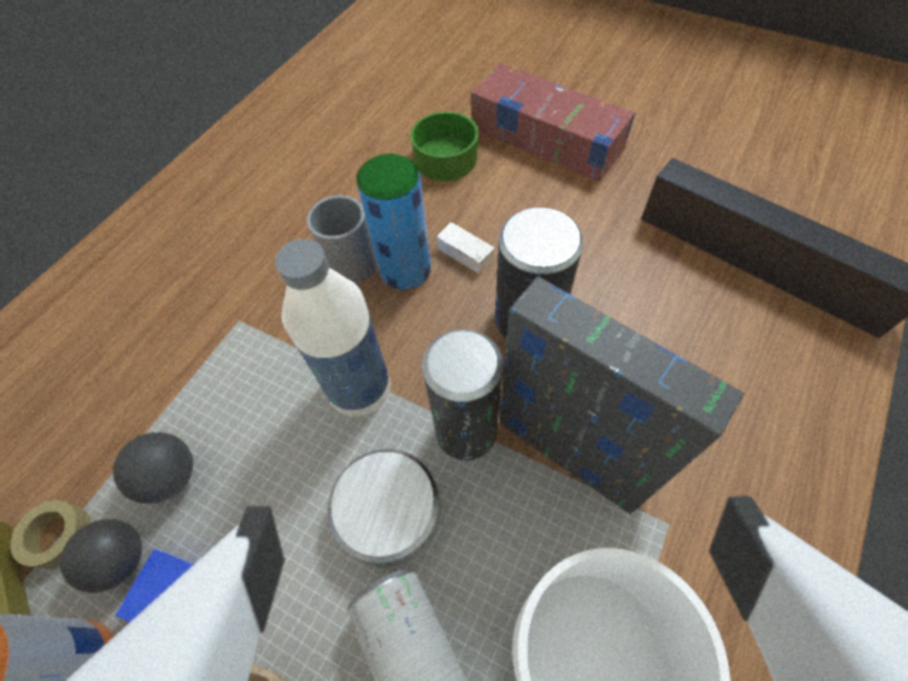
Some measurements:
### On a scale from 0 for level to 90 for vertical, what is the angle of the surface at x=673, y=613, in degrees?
89

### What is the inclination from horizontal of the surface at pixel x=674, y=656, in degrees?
88

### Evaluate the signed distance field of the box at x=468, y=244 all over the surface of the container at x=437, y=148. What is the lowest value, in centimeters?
8.1

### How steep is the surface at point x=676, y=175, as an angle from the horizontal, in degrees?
2

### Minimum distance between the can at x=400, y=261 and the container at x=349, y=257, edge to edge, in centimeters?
0.6

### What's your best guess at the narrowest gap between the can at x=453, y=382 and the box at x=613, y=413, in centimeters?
0.3

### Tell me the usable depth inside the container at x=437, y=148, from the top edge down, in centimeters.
3.3

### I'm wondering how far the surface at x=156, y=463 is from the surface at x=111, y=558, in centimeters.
7.0

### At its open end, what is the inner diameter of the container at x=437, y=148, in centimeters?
7.1

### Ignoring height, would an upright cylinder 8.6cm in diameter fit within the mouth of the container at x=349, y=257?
No.

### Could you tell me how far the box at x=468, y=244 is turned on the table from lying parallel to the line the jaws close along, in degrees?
40

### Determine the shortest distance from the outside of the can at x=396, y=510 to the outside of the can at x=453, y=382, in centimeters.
2.3

